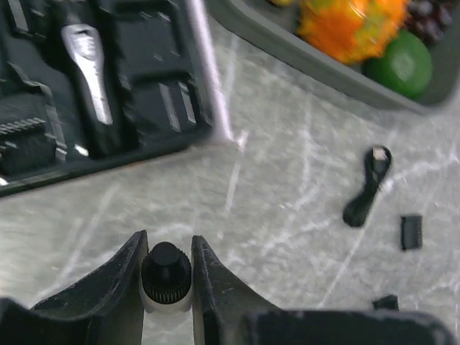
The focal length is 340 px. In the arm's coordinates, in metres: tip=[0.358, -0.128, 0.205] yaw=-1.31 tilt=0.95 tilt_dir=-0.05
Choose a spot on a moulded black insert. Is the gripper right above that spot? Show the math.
Moulded black insert: pixel (2, 129)
Going straight down, the gripper lands at: (101, 219)
Gap right in the image ≈ -0.081 m
Gap up in the image ≈ 0.069 m
Image right, in the arm's axes = (cos(yaw), sin(yaw)) = (cos(-1.31), sin(-1.31)) = (0.258, -0.966)
Image up, in the arm's axes = (-sin(yaw), cos(yaw)) = (0.966, 0.258)
Move = gap right × image right + gap up × image up = -0.081 × (0.258, -0.966) + 0.069 × (0.966, 0.258) = (0.046, 0.096) m
Goal = tip + move = (0.358, -0.128) + (0.046, 0.096) = (0.404, -0.032) m
Length of the move = √(0.046² + 0.096²) = 0.106 m
Lined up (within 0.02 m)? 0.106 ≥ 0.02, so no
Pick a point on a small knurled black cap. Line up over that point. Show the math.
Small knurled black cap: pixel (167, 270)
Going straight down, the gripper lands at: (101, 219)
Gap right in the image ≈ -0.013 m (as if seen from straight overhead; perspective puts the point's pixel right of the landing spot)
Gap up in the image ≈ -0.006 m
Image right, in the arm's axes = (cos(yaw), sin(yaw)) = (cos(-1.31), sin(-1.31)) = (0.258, -0.966)
Image up, in the arm's axes = (-sin(yaw), cos(yaw)) = (0.966, 0.258)
Move = gap right × image right + gap up × image up = -0.013 × (0.258, -0.966) + (-0.006) × (0.966, 0.258) = (-0.009, 0.011) m
Goal = tip + move = (0.358, -0.128) + (-0.009, 0.011) = (0.349, -0.117) m
Length of the move = √((-0.009)² + 0.011²) = 0.014 m
Already lined up (within 0.02 m)? 0.014 < 0.02, so yes
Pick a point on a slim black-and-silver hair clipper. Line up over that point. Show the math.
Slim black-and-silver hair clipper: pixel (87, 71)
Going straight down, the gripper lands at: (101, 219)
Gap right in the image ≈ -0.022 m
Gap up in the image ≈ 0.120 m
Image right, in the arm's axes = (cos(yaw), sin(yaw)) = (cos(-1.31), sin(-1.31)) = (0.258, -0.966)
Image up, in the arm's axes = (-sin(yaw), cos(yaw)) = (0.966, 0.258)
Move = gap right × image right + gap up × image up = -0.022 × (0.258, -0.966) + 0.120 × (0.966, 0.258) = (0.110, 0.052) m
Goal = tip + move = (0.358, -0.128) + (0.110, 0.052) = (0.468, -0.076) m
Length of the move = √(0.110² + 0.052²) = 0.122 m
Already lined up (within 0.02 m)? 0.122 ≥ 0.02, so no
